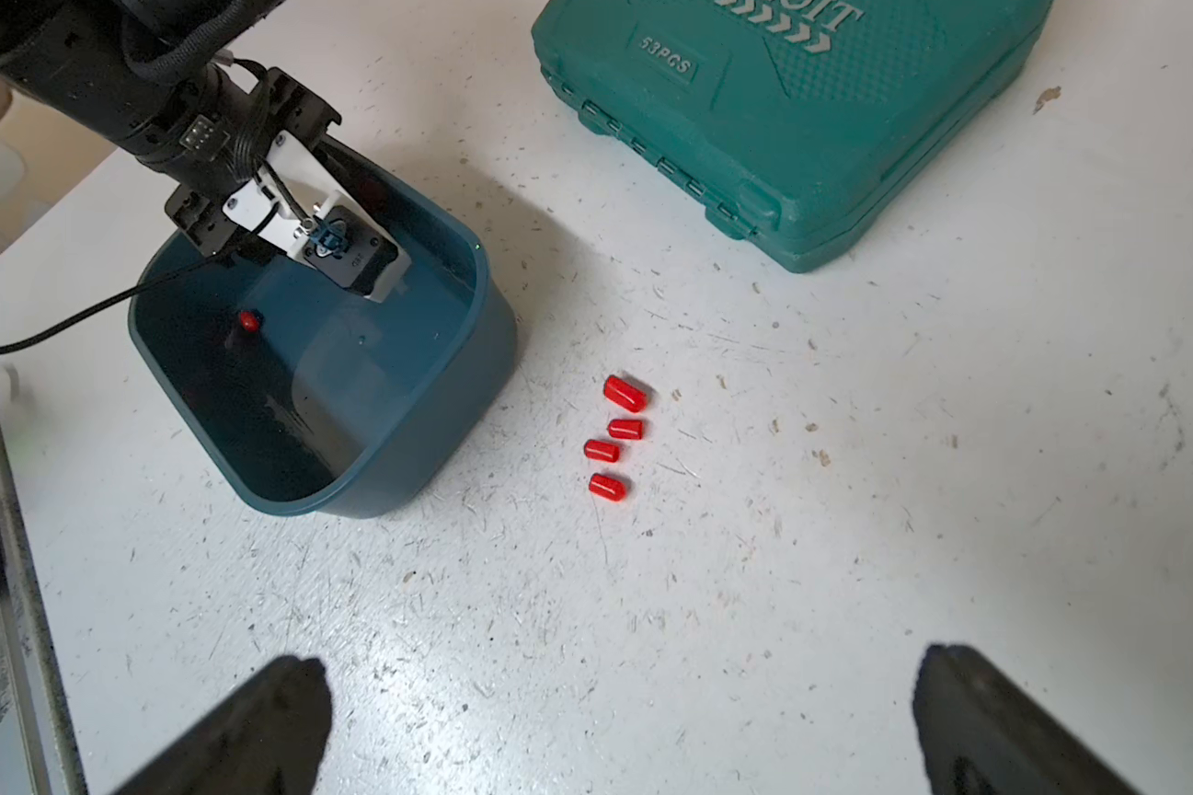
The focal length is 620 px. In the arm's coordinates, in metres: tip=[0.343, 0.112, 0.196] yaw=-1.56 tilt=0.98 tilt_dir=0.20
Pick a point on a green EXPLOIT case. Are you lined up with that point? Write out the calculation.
Green EXPLOIT case: at (793, 59)
Spot straight below the gripper: (735, 698)
Gap right in the picture ≈ 0.059 m
Gap up in the picture ≈ 0.272 m
Picture right, in the arm's axes = (cos(yaw), sin(yaw)) = (cos(-1.56), sin(-1.56)) = (0.011, -1.000)
Picture up, in the arm's axes = (-sin(yaw), cos(yaw)) = (1.000, 0.011)
Move = gap right * picture right + gap up * picture up = 0.059 * (0.011, -1.000) + 0.272 * (1.000, 0.011) = (0.273, -0.056) m
New position = tip + move = (0.343, 0.112) + (0.273, -0.056) = (0.616, 0.056) m
Length of the move = sqrt(0.273^2 + (-0.056)^2) = 0.279 m
Lined up (within 0.02 m)? 0.279 >= 0.02, so no
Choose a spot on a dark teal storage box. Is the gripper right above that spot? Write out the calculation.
Dark teal storage box: at (456, 411)
Spot straight below the gripper: (735, 698)
Gap right in the picture ≈ -0.131 m
Gap up in the picture ≈ 0.121 m
Picture right, in the arm's axes = (cos(yaw), sin(yaw)) = (cos(-1.56), sin(-1.56)) = (0.011, -1.000)
Picture up, in the arm's axes = (-sin(yaw), cos(yaw)) = (1.000, 0.011)
Move = gap right * picture right + gap up * picture up = -0.131 * (0.011, -1.000) + 0.121 * (1.000, 0.011) = (0.120, 0.132) m
New position = tip + move = (0.343, 0.112) + (0.120, 0.132) = (0.463, 0.244) m
Length of the move = sqrt(0.120^2 + 0.132^2) = 0.178 m
Lined up (within 0.02 m)? 0.178 >= 0.02, so no
